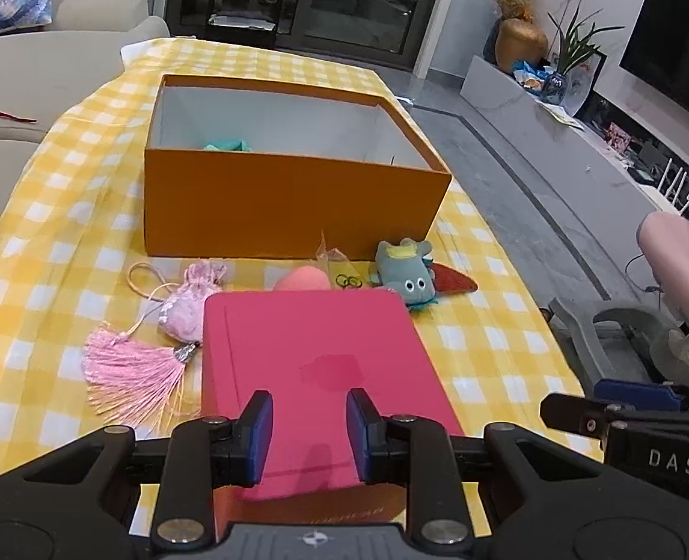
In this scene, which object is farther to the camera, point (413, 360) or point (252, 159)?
point (252, 159)

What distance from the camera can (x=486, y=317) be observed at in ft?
1.545

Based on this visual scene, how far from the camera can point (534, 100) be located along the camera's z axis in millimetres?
2012

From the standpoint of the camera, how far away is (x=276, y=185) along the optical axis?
39.3 cm

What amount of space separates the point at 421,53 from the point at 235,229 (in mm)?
2798

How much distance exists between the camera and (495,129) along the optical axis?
233.0cm

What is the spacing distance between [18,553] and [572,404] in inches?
8.55

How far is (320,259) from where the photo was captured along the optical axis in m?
0.456

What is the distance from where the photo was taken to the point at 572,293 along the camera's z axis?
1.311 metres

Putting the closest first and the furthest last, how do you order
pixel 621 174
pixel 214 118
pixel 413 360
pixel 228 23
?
pixel 413 360 → pixel 214 118 → pixel 621 174 → pixel 228 23

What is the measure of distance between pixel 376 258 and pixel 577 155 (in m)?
1.716

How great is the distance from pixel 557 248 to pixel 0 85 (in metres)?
1.703

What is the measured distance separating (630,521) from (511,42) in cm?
273.1

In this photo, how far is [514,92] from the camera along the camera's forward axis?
2.181 m

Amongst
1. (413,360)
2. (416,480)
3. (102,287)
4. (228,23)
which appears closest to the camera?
(416,480)

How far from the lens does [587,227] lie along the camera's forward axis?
171.7 centimetres

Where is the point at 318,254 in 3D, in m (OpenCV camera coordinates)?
(-0.027, -0.026, 0.459)

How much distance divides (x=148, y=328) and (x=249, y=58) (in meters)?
0.810

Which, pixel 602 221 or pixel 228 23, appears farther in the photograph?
pixel 228 23

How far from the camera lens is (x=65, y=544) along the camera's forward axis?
0.047 meters

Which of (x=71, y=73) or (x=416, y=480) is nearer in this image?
(x=416, y=480)

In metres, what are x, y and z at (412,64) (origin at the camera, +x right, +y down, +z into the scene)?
(0.477, -1.466, 2.799)

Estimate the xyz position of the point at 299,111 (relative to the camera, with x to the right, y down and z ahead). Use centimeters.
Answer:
(-5.7, -22.2, 56.2)
